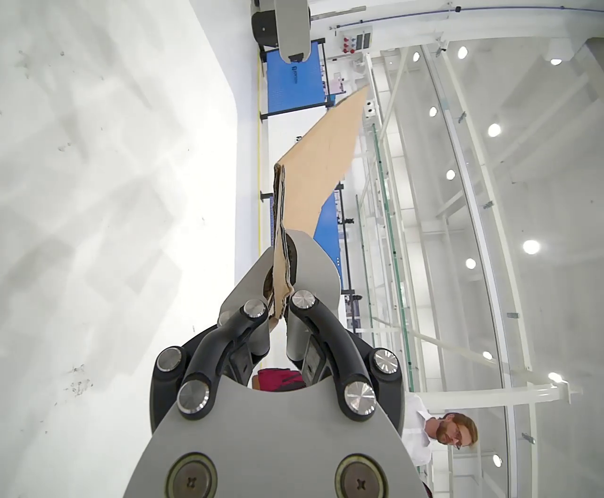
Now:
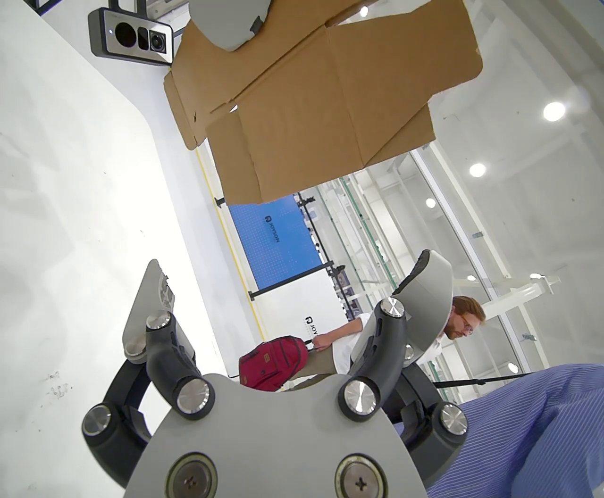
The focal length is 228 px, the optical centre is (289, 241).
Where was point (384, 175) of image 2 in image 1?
[431, 220]
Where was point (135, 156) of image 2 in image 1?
[218, 140]
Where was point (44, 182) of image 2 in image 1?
[132, 147]
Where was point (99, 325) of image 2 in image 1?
[139, 316]
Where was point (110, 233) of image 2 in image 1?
[177, 216]
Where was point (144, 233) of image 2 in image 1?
[205, 222]
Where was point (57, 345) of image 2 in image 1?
[92, 333]
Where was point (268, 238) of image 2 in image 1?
hidden
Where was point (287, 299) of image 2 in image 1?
hidden
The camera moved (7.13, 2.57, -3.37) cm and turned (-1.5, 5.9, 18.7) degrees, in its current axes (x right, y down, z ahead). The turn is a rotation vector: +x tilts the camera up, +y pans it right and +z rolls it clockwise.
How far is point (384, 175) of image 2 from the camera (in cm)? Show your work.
Same point in image 1: (431, 220)
Lens distortion: too large to triangulate
Depth ≈ 431.8 cm
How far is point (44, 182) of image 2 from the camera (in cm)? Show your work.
Same point in image 1: (132, 147)
Lens distortion: too large to triangulate
Depth ≈ 26.1 cm
